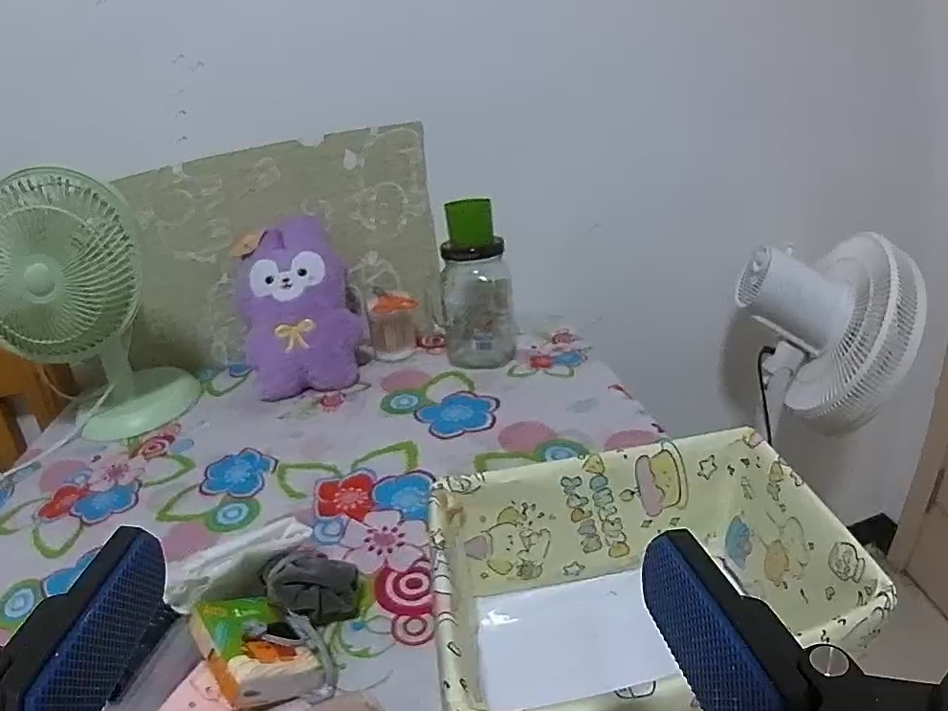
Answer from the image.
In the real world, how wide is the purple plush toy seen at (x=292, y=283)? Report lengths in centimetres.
12.1 cm, roughly.
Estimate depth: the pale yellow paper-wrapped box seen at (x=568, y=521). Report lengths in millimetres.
312 mm or so.
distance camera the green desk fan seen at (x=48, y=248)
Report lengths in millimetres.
The depth is 503 mm.
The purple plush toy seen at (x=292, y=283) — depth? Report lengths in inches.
Looks like 26.1 in.
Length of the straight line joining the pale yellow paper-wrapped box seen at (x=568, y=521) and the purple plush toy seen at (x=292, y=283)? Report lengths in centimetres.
Estimated: 45.1 cm.
